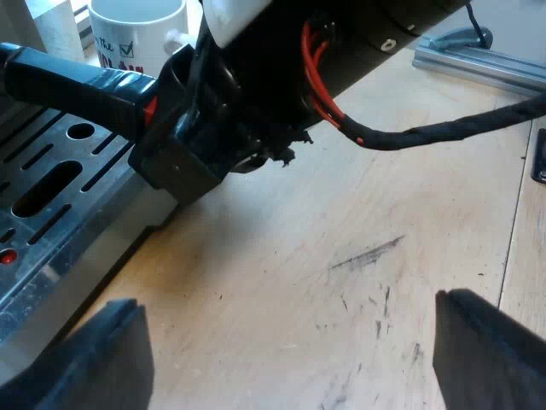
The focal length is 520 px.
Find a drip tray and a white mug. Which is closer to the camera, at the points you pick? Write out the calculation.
Drip tray: at (77, 207), depth ≈ 32.5 cm
White mug: at (137, 33), depth ≈ 41.8 cm
Compare the depths: 32.5 < 41.8
Closer to the camera: drip tray
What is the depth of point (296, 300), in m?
0.356
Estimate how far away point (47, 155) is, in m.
0.356
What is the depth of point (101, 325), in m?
0.101
